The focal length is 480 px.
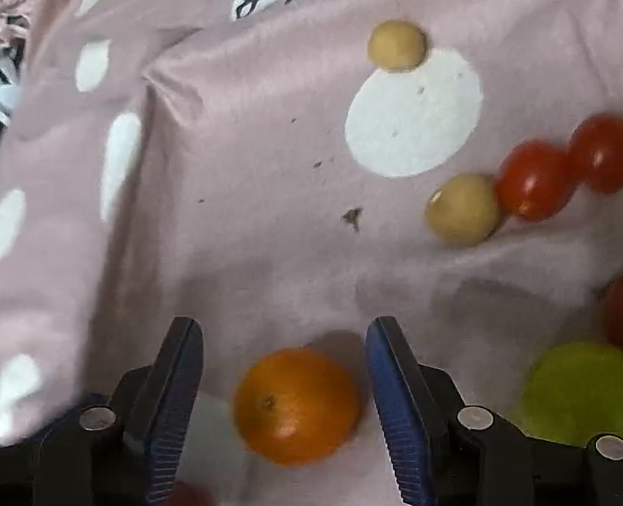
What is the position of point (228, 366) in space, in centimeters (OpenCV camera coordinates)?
(-3.6, 5.1, 20.8)

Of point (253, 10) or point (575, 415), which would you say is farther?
point (253, 10)

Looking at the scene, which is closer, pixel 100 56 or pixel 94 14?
pixel 100 56

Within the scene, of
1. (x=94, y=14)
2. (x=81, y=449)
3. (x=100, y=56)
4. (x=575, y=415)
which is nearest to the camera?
(x=81, y=449)

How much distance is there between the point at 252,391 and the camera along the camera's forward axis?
0.504 feet

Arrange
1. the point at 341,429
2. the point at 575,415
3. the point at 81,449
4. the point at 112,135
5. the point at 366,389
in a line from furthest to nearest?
1. the point at 112,135
2. the point at 366,389
3. the point at 341,429
4. the point at 575,415
5. the point at 81,449

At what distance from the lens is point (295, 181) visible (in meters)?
0.228

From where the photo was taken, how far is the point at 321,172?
0.727 ft

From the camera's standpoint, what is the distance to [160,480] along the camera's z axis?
0.078 metres

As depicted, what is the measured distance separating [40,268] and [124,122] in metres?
0.137

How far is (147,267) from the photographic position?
246 mm

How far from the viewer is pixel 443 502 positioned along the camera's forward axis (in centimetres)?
6.9

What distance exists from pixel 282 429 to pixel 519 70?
171mm

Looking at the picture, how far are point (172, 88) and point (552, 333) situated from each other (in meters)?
0.243

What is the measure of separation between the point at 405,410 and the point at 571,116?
0.450ft

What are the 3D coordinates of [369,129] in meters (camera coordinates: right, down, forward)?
(0.027, -0.057, 0.217)

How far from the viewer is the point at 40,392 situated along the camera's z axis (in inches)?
10.39

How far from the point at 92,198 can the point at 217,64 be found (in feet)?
0.435

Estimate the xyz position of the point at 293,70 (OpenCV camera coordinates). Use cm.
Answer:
(-0.9, -9.8, 24.5)

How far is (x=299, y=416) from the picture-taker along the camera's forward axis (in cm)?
14.6

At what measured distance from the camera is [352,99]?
228 millimetres

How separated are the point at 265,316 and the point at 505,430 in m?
0.143

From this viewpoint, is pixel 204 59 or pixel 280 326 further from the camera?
pixel 204 59
